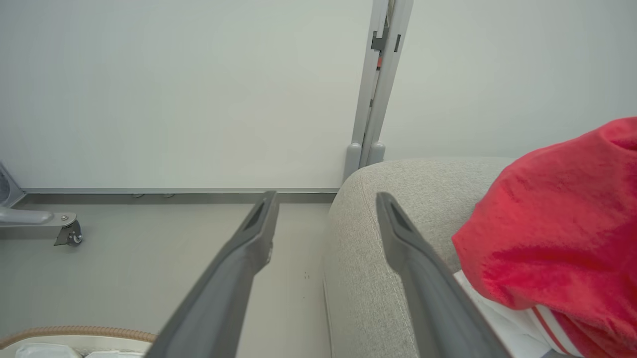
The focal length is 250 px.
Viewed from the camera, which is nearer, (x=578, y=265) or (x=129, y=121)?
(x=578, y=265)

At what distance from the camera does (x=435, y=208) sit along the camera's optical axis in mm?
298

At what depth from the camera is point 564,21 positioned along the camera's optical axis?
1.672ft

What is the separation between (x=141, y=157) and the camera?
2.056 feet

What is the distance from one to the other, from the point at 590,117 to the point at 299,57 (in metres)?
0.84

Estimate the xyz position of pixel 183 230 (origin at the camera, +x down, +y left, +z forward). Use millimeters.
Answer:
(148, 373, 674)

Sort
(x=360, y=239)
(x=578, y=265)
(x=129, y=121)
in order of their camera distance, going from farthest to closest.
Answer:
(x=129, y=121) > (x=360, y=239) > (x=578, y=265)

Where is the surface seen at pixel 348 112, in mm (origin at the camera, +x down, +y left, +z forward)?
(-163, -74, 608)

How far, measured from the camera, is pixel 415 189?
0.33m

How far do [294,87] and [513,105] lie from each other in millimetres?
570

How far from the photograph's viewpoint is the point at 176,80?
1.727 ft

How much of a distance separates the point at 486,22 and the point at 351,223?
1.745 ft

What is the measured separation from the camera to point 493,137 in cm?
68.7

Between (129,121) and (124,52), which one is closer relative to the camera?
(124,52)

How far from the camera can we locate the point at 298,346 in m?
0.47

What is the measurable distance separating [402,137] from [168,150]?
0.62 metres

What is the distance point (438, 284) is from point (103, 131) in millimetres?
765

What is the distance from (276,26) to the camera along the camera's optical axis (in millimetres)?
487

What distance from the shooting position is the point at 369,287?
0.27 meters

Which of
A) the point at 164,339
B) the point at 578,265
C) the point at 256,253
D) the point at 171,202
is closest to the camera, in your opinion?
the point at 164,339

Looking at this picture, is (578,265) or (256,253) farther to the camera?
(578,265)

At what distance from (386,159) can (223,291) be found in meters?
0.69

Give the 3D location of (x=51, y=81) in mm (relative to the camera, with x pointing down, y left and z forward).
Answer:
(-209, 578, 497)
